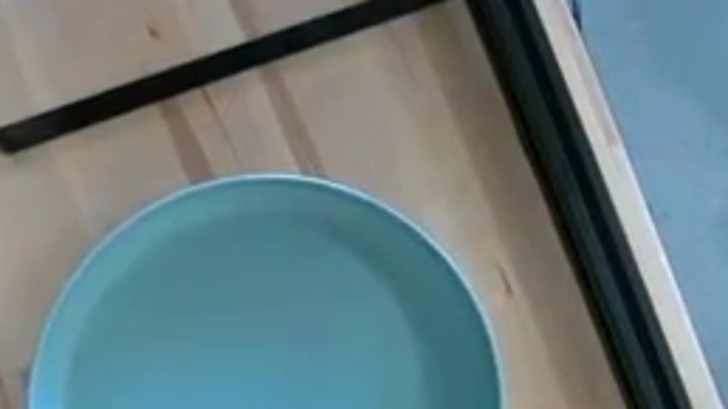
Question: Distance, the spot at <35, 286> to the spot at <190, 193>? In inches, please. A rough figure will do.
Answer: Roughly 3 inches in a straight line.

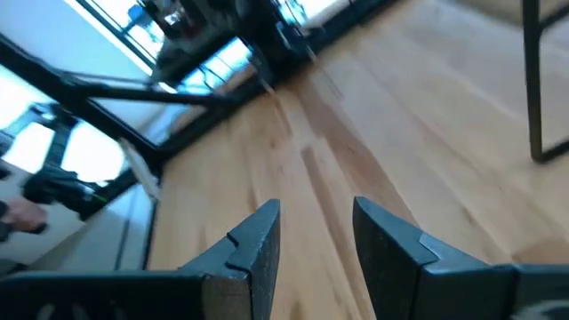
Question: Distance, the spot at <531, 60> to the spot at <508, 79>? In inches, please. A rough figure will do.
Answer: Roughly 6 inches in a straight line.

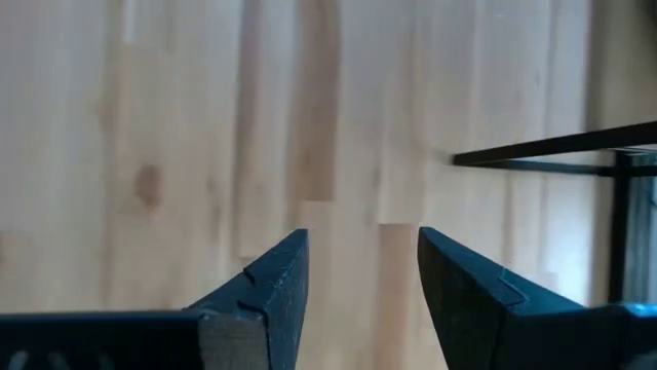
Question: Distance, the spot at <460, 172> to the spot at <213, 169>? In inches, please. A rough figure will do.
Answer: Roughly 9 inches in a straight line.

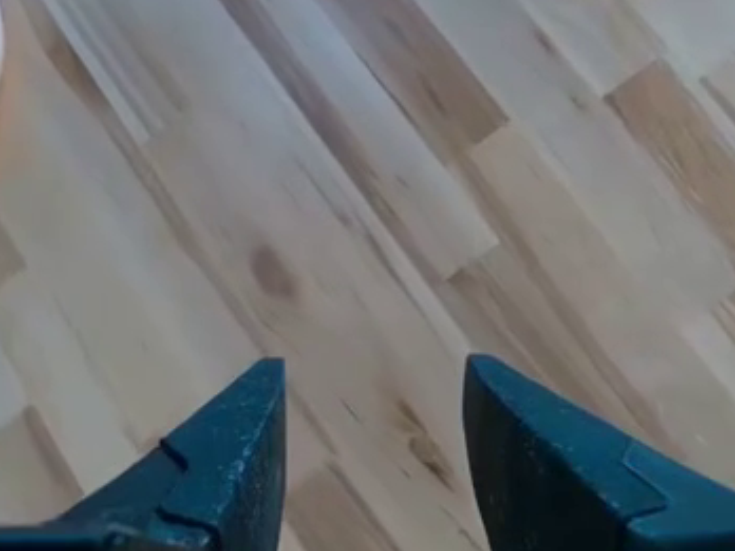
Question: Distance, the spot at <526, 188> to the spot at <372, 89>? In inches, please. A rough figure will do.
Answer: Roughly 4 inches in a straight line.

